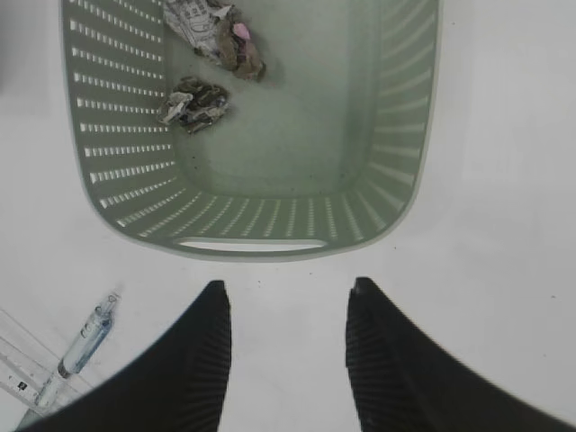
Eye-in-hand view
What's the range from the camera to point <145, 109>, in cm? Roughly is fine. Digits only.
25
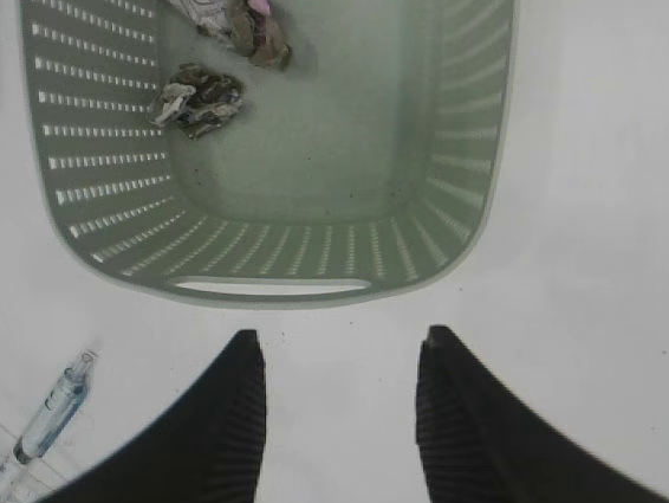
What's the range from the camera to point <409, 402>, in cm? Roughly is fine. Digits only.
29
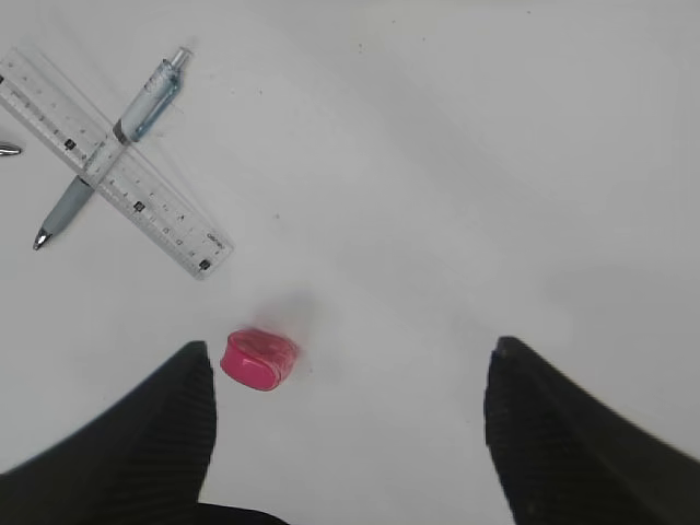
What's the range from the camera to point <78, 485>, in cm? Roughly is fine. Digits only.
7
